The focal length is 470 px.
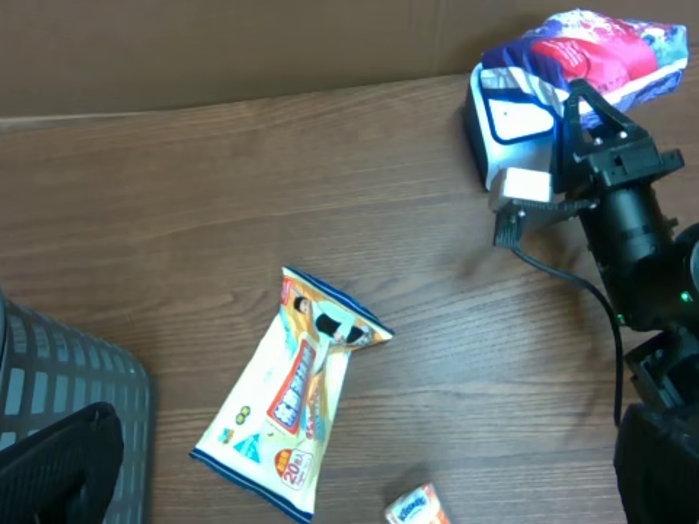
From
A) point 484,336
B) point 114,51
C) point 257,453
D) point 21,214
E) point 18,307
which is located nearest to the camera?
point 18,307

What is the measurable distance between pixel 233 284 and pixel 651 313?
412 mm

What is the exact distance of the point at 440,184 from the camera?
55.6 cm

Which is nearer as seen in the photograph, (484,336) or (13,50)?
(484,336)

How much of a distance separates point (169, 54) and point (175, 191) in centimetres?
16.1

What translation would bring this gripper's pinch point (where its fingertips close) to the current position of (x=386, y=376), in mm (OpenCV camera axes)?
(38, 87, 406)

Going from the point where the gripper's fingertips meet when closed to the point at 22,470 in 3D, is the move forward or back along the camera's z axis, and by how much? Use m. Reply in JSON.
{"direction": "back", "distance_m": 0.025}

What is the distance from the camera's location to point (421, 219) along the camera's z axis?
0.547 meters

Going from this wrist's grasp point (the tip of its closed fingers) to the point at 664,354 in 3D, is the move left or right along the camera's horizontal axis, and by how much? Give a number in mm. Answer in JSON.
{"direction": "right", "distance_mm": 236}

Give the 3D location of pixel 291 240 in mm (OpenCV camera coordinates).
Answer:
(-67, -25, 557)

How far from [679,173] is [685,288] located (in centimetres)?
30.8

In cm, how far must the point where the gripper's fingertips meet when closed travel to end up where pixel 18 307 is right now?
31.9

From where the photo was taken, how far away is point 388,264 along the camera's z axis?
0.536 m

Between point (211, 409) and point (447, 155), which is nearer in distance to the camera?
point (211, 409)

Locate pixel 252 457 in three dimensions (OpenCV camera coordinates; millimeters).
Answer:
(-94, 191, 461)

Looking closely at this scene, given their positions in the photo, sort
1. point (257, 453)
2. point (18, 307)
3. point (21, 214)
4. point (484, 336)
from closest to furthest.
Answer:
point (18, 307), point (257, 453), point (484, 336), point (21, 214)

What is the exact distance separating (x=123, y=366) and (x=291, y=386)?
0.159m

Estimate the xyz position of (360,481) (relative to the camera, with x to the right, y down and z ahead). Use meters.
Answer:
(0.011, 0.221, 0.474)

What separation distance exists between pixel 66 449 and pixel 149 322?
1.645ft

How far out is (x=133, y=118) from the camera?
633mm

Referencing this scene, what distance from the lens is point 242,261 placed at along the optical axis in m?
0.556

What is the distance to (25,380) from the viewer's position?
0.967ft

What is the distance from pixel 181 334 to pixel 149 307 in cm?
5.2

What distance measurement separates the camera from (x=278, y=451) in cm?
45.3

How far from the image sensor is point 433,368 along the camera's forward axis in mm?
498

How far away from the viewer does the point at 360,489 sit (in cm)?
47.2
